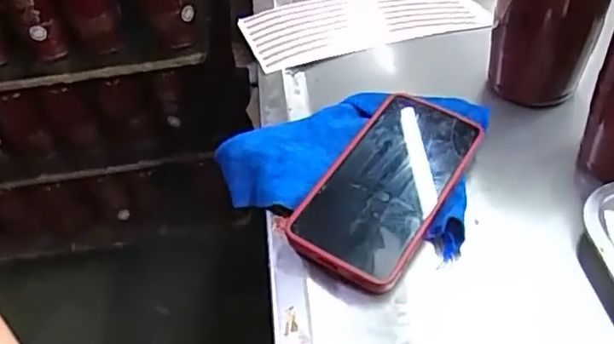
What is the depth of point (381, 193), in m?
0.421
